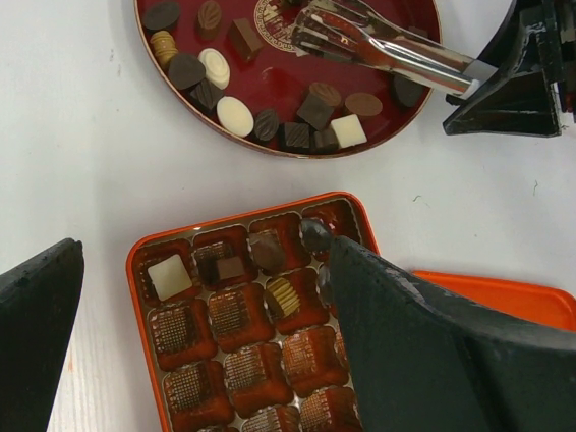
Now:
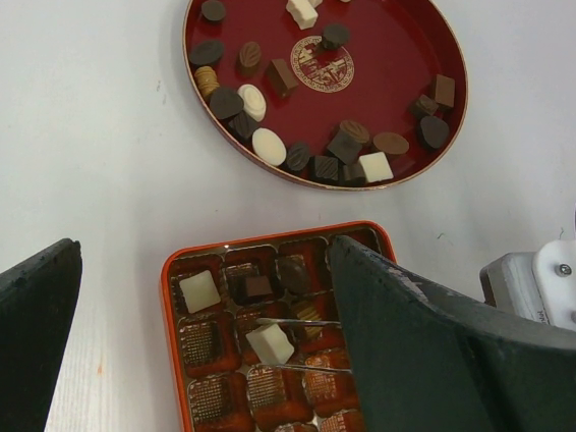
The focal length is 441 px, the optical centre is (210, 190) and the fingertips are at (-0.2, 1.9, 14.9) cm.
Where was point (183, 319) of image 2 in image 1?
[154, 309]
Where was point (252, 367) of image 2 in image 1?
[229, 352]
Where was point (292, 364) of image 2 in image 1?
[270, 343]
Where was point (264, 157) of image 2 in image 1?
[230, 128]
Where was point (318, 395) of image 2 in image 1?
[297, 371]
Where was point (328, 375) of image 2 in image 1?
[307, 350]
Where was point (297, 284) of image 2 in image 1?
[271, 261]
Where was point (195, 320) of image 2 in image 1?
[167, 307]
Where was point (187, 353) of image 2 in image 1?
[161, 341]
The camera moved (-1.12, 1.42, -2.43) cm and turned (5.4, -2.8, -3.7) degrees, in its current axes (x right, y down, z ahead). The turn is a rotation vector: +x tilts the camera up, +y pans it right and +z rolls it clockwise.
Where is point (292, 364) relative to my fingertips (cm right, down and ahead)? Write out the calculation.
Match in image 1: (270, 343)
Lens distortion: small
With the camera's turn undone = (270, 343) rotated by (-5.4, 2.8, 3.7) degrees = (283, 397)
Disparity in y = 397 - 364 = 33 px
Pixels from centre = 397 - 190 = 207 px
Depth = (focal length * move down - pixels from centre * move ahead) / disparity = (441 * 1.42 - 207 * (-2.43)) / 33 = (626.22 - (-503.01)) / 33 = 1129.23 / 33 = 34.2 cm
Right of the camera = (x - centre x) * depth / focal length = (292 - 210) * 34.2 / 441 = 6.4 cm
Down from the camera = (y - centre y) * depth / focal length = (364 - 190) * 34.2 / 441 = 13.5 cm
Offset = (right, down, depth) - fingertips = (6.4, 13.5, 34.2) - (-0.2, 1.9, 14.9) = (6.6, 11.6, 19.3) cm
Between the fingers? no
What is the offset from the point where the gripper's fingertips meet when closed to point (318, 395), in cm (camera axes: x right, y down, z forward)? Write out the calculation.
Match in image 1: (297, 371)
Lens distortion: small
With the camera's turn undone = (297, 371) rotated by (-5.4, 2.8, 3.7) degrees = (310, 430)
Disparity in y = 430 - 395 = 35 px
Pixels from centre = 430 - 190 = 240 px
Depth = (focal length * move down - pixels from centre * move ahead) / disparity = (441 * 1.42 - 240 * (-2.43)) / 35 = (626.22 - (-583.2)) / 35 = 1209.42 / 35 = 34.6 cm
Right of the camera = (x - centre x) * depth / focal length = (318 - 210) * 34.6 / 441 = 8.5 cm
Down from the camera = (y - centre y) * depth / focal length = (395 - 190) * 34.6 / 441 = 16.1 cm
Offset = (right, down, depth) - fingertips = (8.5, 16.1, 34.6) - (-0.2, 1.9, 14.9) = (8.7, 14.2, 19.7) cm
Between the fingers? no
